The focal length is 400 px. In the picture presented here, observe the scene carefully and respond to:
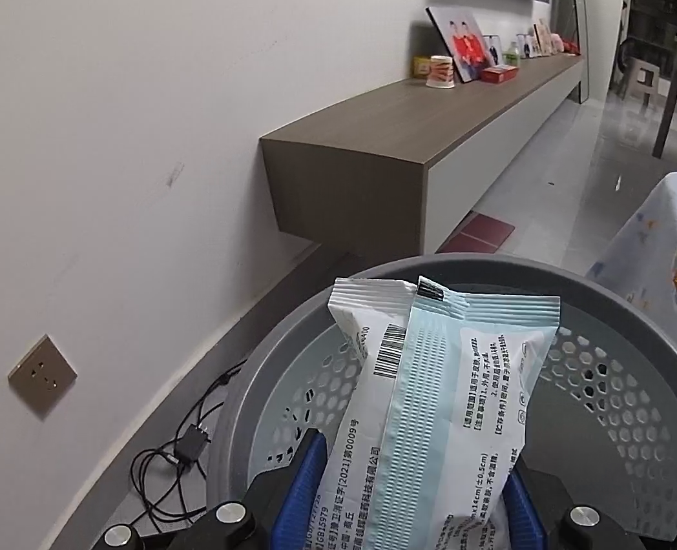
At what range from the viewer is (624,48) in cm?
282.1

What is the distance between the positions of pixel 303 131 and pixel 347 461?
66.9cm

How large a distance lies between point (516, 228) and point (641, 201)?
710 millimetres

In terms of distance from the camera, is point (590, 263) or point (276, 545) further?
point (590, 263)

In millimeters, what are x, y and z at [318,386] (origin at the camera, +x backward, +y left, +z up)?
(-239, 14, -68)

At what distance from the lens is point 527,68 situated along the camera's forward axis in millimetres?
1268

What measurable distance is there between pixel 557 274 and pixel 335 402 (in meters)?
0.168

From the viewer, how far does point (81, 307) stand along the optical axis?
18.88 inches

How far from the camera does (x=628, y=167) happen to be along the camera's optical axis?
149.0 cm

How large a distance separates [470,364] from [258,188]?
67.6 centimetres

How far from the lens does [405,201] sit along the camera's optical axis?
581 millimetres

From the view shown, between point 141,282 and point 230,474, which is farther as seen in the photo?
point 141,282

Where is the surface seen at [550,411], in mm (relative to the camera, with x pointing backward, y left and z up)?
(-259, -161, -102)

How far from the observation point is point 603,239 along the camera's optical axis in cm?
101.3

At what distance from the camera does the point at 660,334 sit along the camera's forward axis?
0.560 feet

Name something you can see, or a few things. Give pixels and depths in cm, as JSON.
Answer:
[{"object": "open grey perforated trash basket", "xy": [634, 320], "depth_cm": 18.6}, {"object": "long low wall cabinet", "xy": [408, 120], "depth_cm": 69.2}]

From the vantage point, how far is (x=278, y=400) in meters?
0.207
